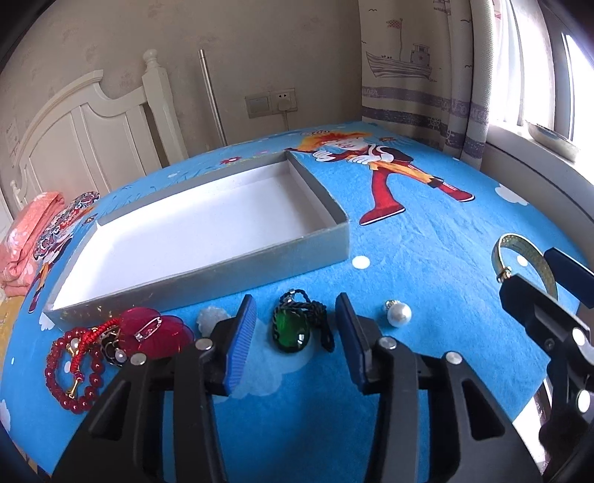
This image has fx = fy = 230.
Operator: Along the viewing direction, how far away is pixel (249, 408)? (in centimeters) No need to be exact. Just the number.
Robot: 9
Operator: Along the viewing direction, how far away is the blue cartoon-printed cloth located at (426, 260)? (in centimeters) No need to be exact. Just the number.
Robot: 15
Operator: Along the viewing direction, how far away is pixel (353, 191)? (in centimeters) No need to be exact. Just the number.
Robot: 23
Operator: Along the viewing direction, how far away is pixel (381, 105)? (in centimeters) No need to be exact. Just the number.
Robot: 48
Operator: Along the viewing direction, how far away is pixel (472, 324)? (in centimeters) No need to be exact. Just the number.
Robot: 10
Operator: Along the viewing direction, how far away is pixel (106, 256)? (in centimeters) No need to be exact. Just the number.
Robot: 21
